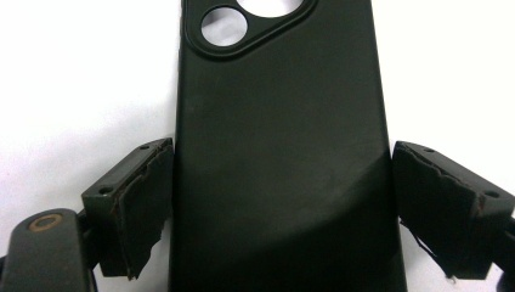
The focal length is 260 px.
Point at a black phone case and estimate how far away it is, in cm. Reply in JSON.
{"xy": [287, 225], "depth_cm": 8.7}
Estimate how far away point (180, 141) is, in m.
0.092
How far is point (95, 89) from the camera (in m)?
0.114
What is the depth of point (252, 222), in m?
0.087
